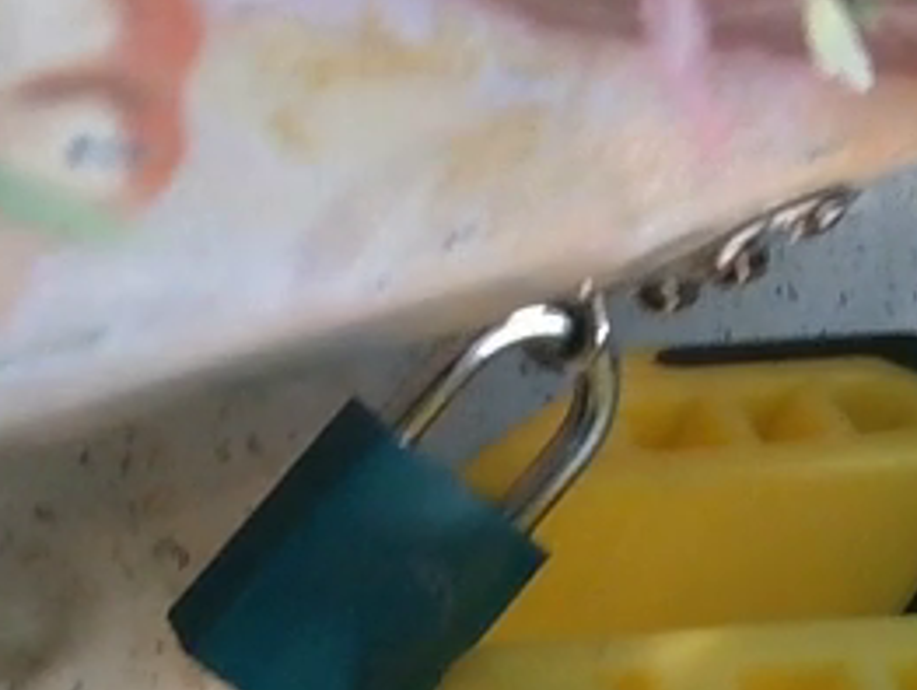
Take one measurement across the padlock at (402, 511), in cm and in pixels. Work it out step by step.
Physical size: about 2.1 cm
Edge pixels: (316, 438), (510, 604)
Size in pixels = sqrt((510 - 316)^2 + (604 - 438)^2) = 255 px
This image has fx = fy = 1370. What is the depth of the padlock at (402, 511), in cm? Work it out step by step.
Distance = focal length * physical size / size in pixels = 1370 * 2.1 / 255 = 11.3 cm
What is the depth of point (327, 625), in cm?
10.9
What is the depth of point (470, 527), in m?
0.11
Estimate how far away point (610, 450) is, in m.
0.13
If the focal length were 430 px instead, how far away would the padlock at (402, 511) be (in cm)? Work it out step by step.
Distance = focal length * physical size / size in pixels = 430 * 2.1 / 255 = 3.5 cm
